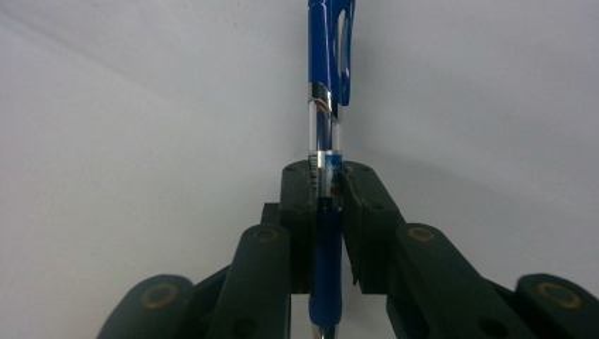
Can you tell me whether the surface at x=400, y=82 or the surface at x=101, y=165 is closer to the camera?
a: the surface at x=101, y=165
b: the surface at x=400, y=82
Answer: b
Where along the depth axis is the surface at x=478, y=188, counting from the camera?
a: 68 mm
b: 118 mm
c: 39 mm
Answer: b
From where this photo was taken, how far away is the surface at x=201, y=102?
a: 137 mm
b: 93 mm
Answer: a
